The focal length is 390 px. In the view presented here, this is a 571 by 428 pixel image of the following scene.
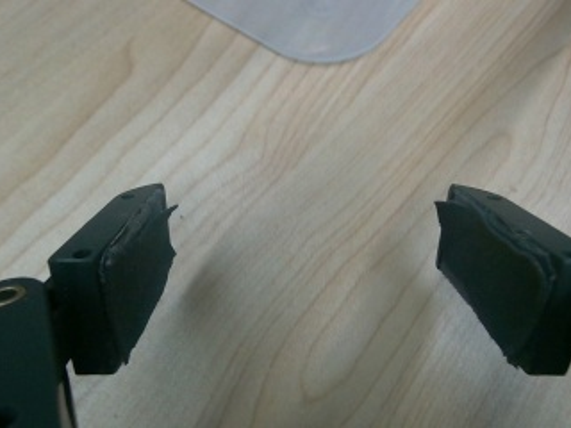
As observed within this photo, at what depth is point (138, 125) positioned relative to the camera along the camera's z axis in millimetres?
134

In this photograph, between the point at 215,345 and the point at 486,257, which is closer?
the point at 486,257

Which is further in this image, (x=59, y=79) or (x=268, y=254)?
(x=59, y=79)

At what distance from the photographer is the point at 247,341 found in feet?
0.35

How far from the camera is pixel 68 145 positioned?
131 mm

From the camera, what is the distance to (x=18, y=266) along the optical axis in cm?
11.6

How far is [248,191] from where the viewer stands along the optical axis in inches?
4.86

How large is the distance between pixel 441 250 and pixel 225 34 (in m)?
0.11

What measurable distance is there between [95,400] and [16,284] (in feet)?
0.17

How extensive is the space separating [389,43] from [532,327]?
0.12 metres

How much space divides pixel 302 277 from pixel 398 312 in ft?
0.09

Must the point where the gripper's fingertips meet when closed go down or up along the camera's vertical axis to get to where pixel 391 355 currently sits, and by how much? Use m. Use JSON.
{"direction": "down", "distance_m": 0.036}

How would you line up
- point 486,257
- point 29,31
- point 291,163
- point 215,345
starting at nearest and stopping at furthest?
point 486,257 < point 215,345 < point 291,163 < point 29,31

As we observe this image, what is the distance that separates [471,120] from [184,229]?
102 mm

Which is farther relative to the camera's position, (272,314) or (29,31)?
(29,31)

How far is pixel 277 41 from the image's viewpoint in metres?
0.15

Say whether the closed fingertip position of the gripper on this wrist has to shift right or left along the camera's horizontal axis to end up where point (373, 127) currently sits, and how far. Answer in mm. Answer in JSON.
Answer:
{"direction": "right", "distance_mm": 22}

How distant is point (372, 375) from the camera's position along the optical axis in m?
0.10

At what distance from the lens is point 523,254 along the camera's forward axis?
6.7 cm

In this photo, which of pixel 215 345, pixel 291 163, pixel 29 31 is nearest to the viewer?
pixel 215 345

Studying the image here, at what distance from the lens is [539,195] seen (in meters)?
0.12

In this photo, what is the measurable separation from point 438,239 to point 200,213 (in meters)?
0.07

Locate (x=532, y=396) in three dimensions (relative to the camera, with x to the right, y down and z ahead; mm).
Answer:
(64, 47, 101)

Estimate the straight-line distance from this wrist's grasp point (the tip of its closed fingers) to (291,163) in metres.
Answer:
0.03

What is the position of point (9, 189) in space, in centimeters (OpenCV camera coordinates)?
(-9.1, -0.8, 12.5)

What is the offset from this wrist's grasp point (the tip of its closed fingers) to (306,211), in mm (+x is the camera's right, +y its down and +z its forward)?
(-1, -3, 9)

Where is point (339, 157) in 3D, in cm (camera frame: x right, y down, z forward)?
(1.8, -1.8, 12.8)
